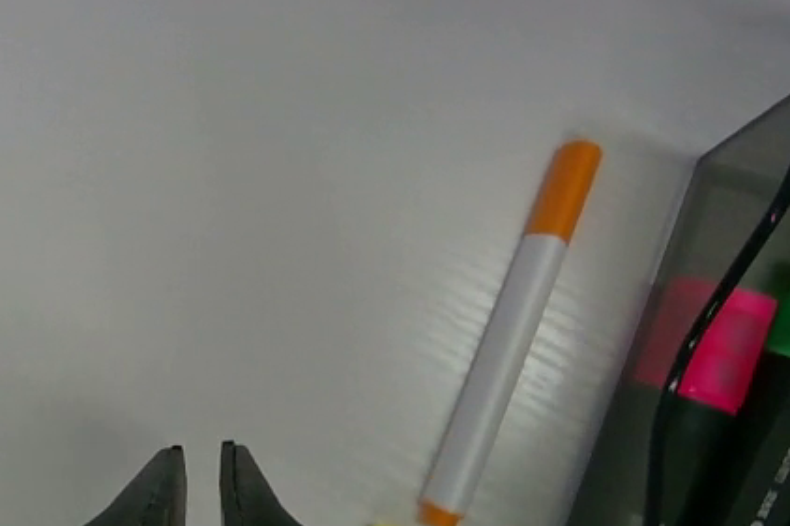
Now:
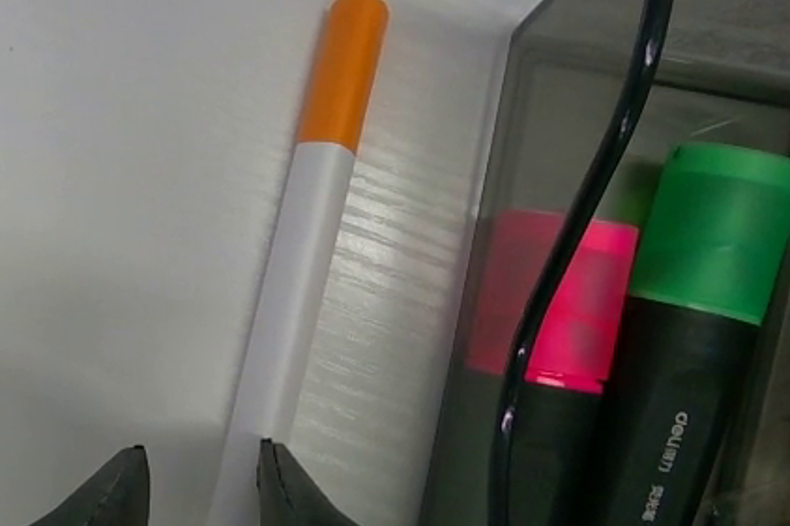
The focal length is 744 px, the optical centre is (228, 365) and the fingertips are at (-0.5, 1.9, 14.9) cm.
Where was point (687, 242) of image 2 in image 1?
out of view
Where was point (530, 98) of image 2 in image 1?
[704, 207]
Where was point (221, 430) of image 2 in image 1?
[446, 425]
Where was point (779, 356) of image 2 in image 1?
out of view
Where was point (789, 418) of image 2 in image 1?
out of view
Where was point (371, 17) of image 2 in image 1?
[590, 155]
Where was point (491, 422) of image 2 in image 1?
[651, 415]
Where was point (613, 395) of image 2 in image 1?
[743, 420]
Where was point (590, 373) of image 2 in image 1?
[729, 398]
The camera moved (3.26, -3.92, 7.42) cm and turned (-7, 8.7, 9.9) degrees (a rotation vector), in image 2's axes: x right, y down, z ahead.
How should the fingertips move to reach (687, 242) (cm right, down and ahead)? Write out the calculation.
Match in image 1: out of view, so can't triangulate
Estimated depth ≈ 14.4 cm
Right of the camera = (x - centre x) × depth / focal length = (687 - 228) × 14.4 / 744 = 8.9 cm
Down from the camera = (y - centre y) × depth / focal length = (242 - 365) × 14.4 / 744 = -2.4 cm
Offset = (right, down, depth) - fingertips = (8.9, -2.4, 14.4) - (-0.5, 1.9, 14.9) = (9.4, -4.3, -0.5) cm
Between the fingers? no
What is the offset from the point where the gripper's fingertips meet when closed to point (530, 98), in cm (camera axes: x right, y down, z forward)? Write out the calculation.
Match in image 1: (704, 207)
Lens distortion: small
Without the rotation = (704, 207) rotated by (7, -8.7, -9.9) degrees = (534, 58)
Disparity in y = 58 - 98 = -40 px
Pixels from centre = 58 - 365 = -307 px
Depth = (focal length × move down - pixels from centre × move ahead) / disparity = (744 × (-3.92) - (-307) × 7.42) / (-40) = (-2916.48 - (-2277.94)) / (-40) = -638.54 / (-40) = 16.0 cm
Right of the camera = (x - centre x) × depth / focal length = (530 - 228) × 16.0 / 744 = 6.5 cm
Down from the camera = (y - centre y) × depth / focal length = (98 - 365) × 16.0 / 744 = -5.7 cm
Offset = (right, down, depth) - fingertips = (6.5, -5.7, 16.0) - (-0.5, 1.9, 14.9) = (7.0, -7.6, 1.1) cm
Between the fingers? no
